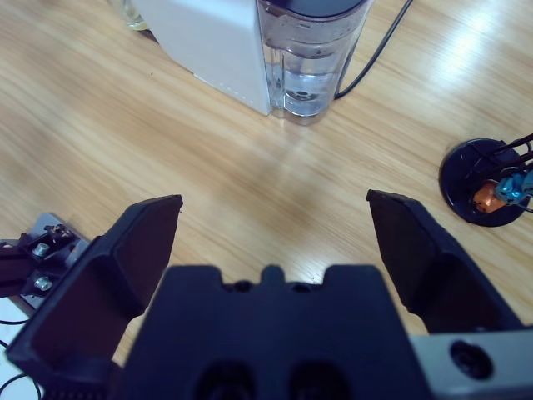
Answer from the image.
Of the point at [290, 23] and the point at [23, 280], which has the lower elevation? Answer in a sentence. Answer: Of the point at [290, 23] and the point at [23, 280], the point at [23, 280] is lower.
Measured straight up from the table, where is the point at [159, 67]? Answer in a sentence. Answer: Measured up from the table, the point at [159, 67] is at 0.0 cm.
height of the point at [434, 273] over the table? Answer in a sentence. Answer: Measured up from the table, the point at [434, 273] is at 23.2 cm.
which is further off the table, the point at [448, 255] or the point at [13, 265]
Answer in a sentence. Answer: The one that's higher is the point at [448, 255].
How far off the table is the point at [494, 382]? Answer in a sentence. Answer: The point at [494, 382] is 26.9 cm above the table.
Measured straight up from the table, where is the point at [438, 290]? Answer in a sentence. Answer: Relative to the table, the height of the point at [438, 290] is 22.9 cm.
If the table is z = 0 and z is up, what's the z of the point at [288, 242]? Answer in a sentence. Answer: The point at [288, 242] is 0.0 cm above the table.
